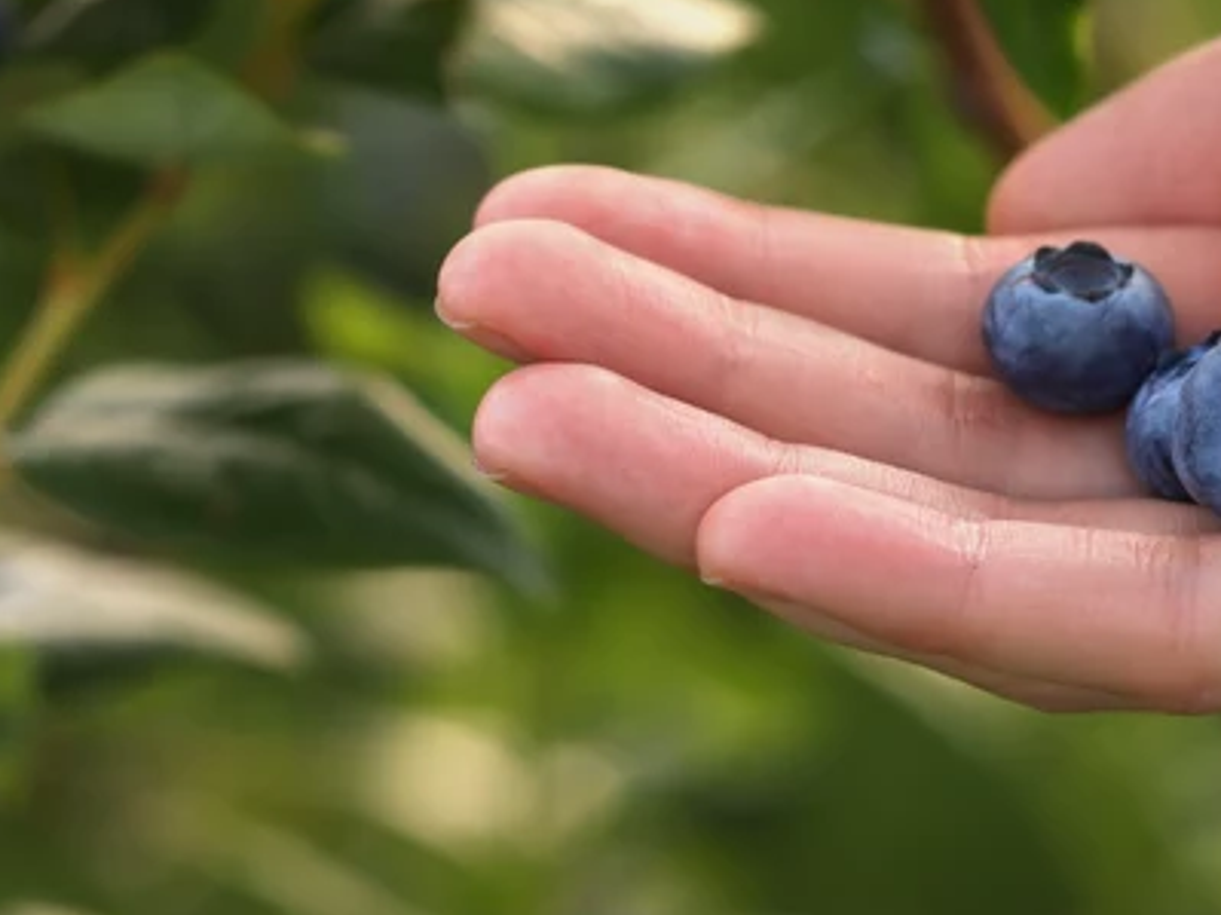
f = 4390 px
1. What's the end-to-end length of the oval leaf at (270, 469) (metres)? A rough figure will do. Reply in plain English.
0.05 m end to end.
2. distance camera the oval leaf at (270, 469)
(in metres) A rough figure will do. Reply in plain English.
It's 0.40 m away.
